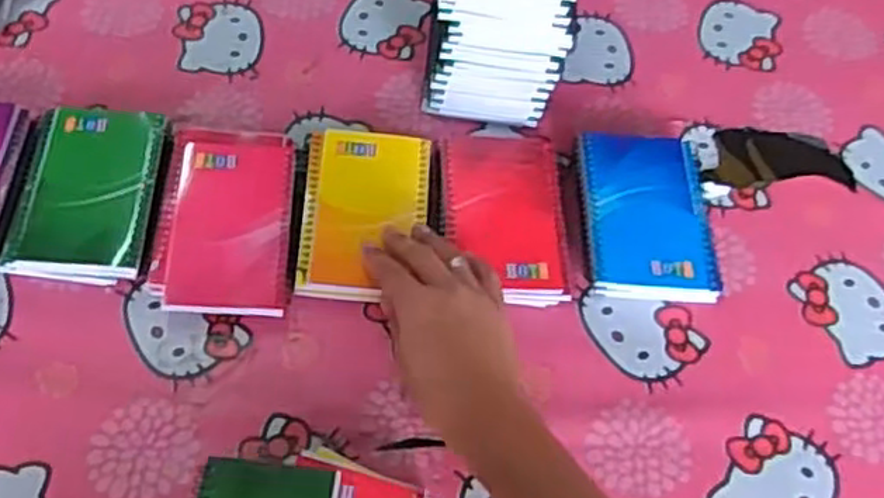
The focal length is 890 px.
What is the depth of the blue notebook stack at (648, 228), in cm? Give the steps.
Opposite edges: (648, 136), (648, 299)
Actual span ≈ 12.2 cm
Span in the image = 299 − 136 = 163 px
Distance = focal length × actual span / span in the image = 890 × 12.2 / 163 = 66.6 cm
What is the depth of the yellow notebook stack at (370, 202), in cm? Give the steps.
Opposite edges: (373, 132), (355, 301)
Actual span ≈ 12.5 cm
Span in the image = √((373 − 355)² + (301 − 132)²) = 170 px
Distance = focal length × actual span / span in the image = 890 × 12.5 / 170 = 65.4 cm
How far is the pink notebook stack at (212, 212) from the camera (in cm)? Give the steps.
Opposite edges: (221, 131), (221, 315)
Actual span ≈ 13.4 cm
Span in the image = 315 − 131 = 184 px
Distance = focal length × actual span / span in the image = 890 × 13.4 / 184 = 64.8 cm
